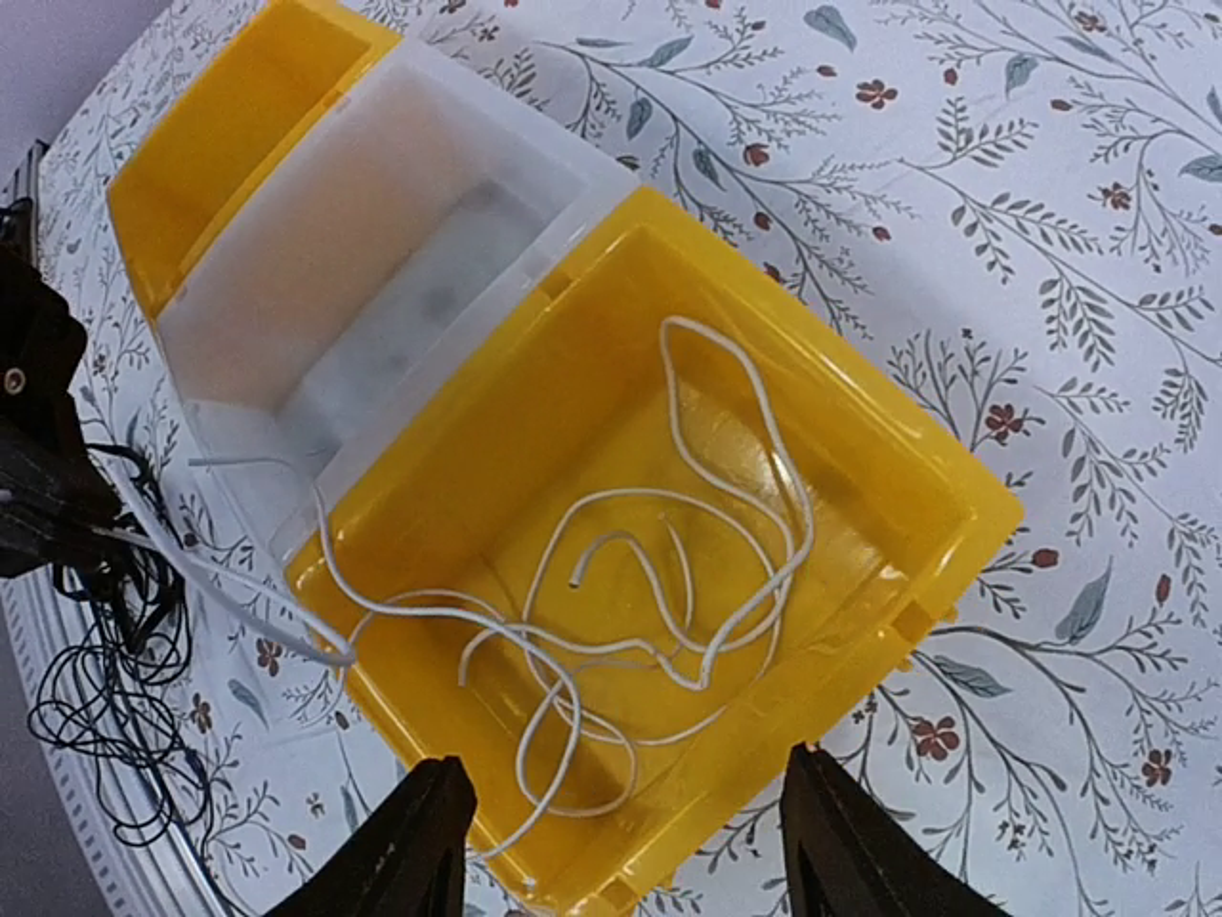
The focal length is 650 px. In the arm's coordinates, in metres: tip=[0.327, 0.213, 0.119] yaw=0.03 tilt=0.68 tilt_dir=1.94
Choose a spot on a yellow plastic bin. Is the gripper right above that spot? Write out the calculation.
Yellow plastic bin: pixel (461, 440)
Spot straight below the gripper: (710, 682)
Offset right in the image ≈ -0.052 m
Offset up in the image ≈ 0.069 m
Image right, in the arm's axes = (cos(yaw), sin(yaw)) = (cos(0.03), sin(0.03)) = (1.000, 0.030)
Image up, in the arm's axes = (-sin(yaw), cos(yaw)) = (-0.030, 1.000)
Move = offset right × image right + offset up × image up = -0.052 × (1.000, 0.030) + 0.069 × (-0.030, 1.000) = (-0.054, 0.067) m
Target = tip + move = (0.327, 0.213) + (-0.054, 0.067) = (0.273, 0.280) m
Length of the move = √((-0.054)² + 0.067²) = 0.086 m
Lined up (within 0.02 m)? 0.086 ≥ 0.02, so no
